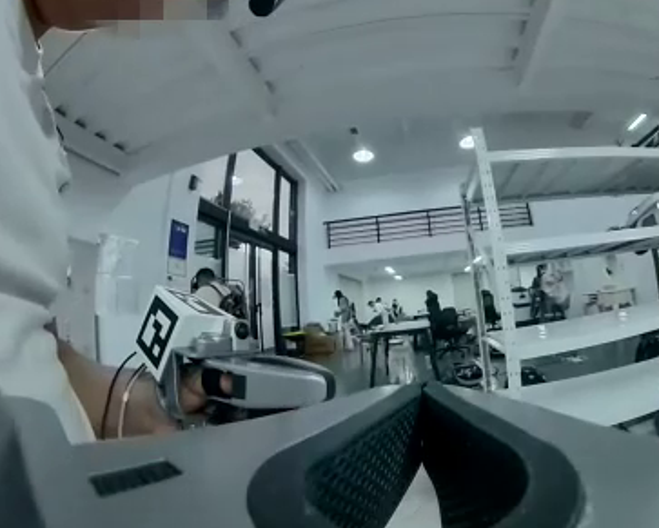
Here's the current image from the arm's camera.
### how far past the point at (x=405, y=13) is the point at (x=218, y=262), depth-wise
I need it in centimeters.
Close to 353 cm.

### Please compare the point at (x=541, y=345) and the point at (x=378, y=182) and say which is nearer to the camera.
It's the point at (x=541, y=345).

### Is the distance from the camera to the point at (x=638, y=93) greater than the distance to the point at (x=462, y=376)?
No

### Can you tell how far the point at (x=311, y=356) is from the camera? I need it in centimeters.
The camera is 615 cm from the point at (x=311, y=356).

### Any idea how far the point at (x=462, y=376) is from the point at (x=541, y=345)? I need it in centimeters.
About 213 cm, straight-line.

